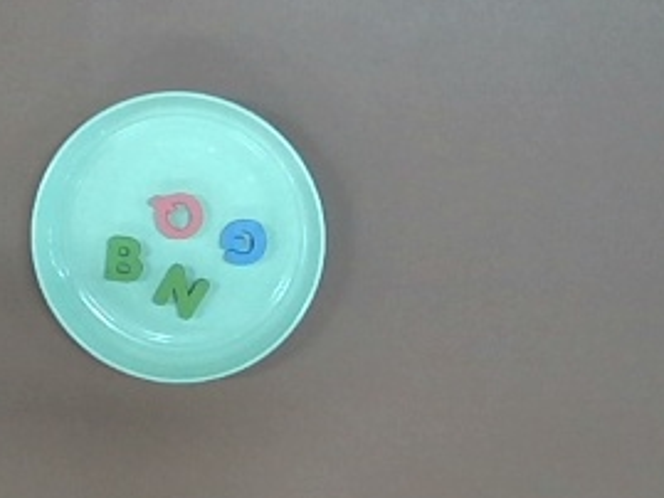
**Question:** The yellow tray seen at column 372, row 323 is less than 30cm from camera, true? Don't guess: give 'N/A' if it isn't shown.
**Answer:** N/A

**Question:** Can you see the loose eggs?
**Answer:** nope

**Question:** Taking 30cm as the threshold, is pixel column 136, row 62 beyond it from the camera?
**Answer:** yep

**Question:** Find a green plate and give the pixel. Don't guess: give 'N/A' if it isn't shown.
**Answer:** column 92, row 178

